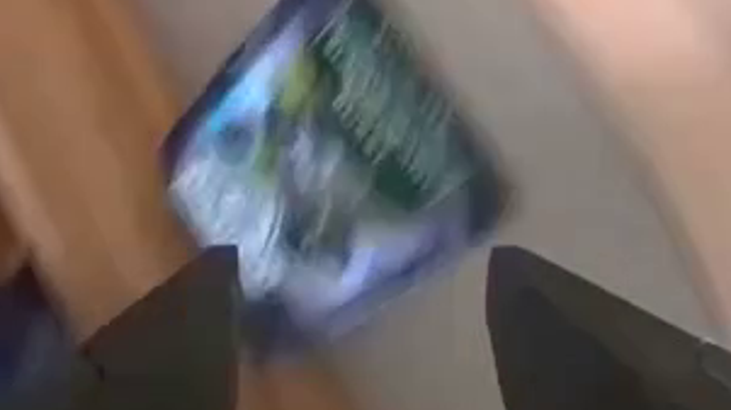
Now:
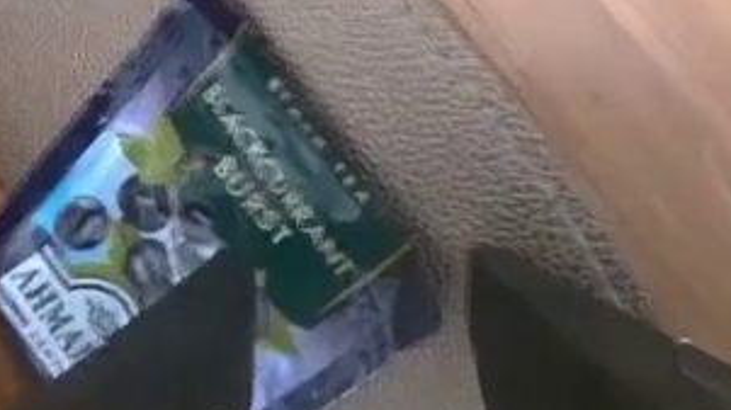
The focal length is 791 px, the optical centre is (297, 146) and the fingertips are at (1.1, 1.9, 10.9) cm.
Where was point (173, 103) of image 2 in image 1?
[304, 47]
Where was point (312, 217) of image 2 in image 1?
[402, 145]
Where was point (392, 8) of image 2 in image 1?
out of view
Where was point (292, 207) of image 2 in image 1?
[387, 136]
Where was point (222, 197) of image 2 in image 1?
[337, 125]
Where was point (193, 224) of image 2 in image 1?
[316, 143]
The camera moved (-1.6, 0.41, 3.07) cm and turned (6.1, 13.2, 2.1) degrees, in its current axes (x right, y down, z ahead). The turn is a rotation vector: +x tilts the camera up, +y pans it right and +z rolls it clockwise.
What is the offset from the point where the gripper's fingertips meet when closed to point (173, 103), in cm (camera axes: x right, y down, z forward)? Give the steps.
Same point in image 1: (304, 47)
Lens distortion: small
Without the rotation = (304, 47) rotated by (-6.1, -13.2, -2.1) degrees = (117, 134)
Disparity in x = 117 - 173 = -56 px
Pixels from centre = 117 - 297 = -180 px
Depth = (focal length × move right - pixels from centre × move ahead) / disparity = (791 × (-1.6) - (-180) × 3.07) / (-56) = (-1265.6 - (-552.6)) / (-56) = -713 / (-56) = 12.7 cm
Right of the camera = (x - centre x) × depth / focal length = (173 - 297) × 12.7 / 791 = -2.0 cm
Down from the camera = (y - centre y) × depth / focal length = (103 - 146) × 12.7 / 791 = -0.7 cm
Offset = (right, down, depth) - fingertips = (-2.0, -0.7, 12.7) - (1.1, 1.9, 10.9) = (-3.1, -2.6, 1.8) cm
Would closing now pinch that exact spot? no
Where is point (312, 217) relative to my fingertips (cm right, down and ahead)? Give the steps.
Same point in image 1: (402, 145)
Lens distortion: small
Without the rotation = (402, 145) rotated by (-6.1, -13.2, -2.1) degrees = (220, 229)
Disparity in x = 220 - 312 = -92 px
Pixels from centre = 220 - 297 = -77 px
Depth = (focal length × move right - pixels from centre × move ahead) / disparity = (791 × (-1.6) - (-77) × 3.07) / (-92) = (-1265.6 - (-236.39)) / (-92) = -1029.21 / (-92) = 11.2 cm
Right of the camera = (x - centre x) × depth / focal length = (312 - 297) × 11.2 / 791 = 0.2 cm
Down from the camera = (y - centre y) × depth / focal length = (217 - 146) × 11.2 / 791 = 1.0 cm
Offset = (right, down, depth) - fingertips = (0.2, 1.0, 11.2) - (1.1, 1.9, 10.9) = (-0.9, -0.9, 0.3) cm
Would closing now pinch that exact spot? maybe
